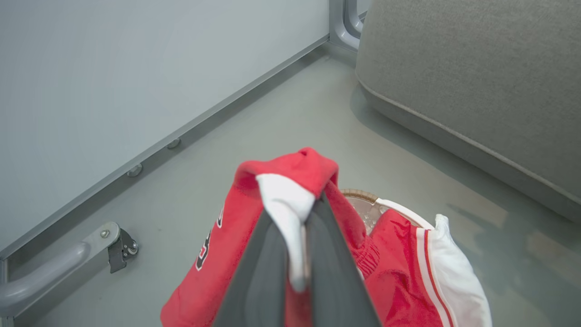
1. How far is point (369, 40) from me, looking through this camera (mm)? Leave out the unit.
399
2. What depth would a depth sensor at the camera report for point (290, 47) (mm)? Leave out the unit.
598
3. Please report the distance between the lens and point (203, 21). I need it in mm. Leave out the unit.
410
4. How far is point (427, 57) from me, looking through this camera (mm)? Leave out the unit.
332
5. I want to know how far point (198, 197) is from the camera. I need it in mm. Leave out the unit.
490
